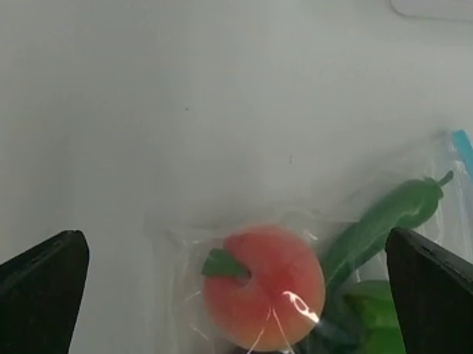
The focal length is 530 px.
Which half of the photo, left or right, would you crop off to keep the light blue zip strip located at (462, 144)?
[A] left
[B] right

A

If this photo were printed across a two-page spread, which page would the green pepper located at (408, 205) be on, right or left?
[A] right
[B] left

A

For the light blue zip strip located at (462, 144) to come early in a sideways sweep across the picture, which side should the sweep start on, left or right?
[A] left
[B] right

B

